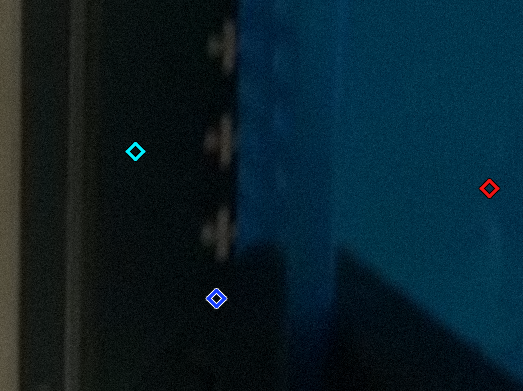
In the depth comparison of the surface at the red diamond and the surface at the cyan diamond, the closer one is the surface at the cyan diamond.
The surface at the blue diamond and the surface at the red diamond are 4.4 in apart.
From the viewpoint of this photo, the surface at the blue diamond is 3.5 in away.
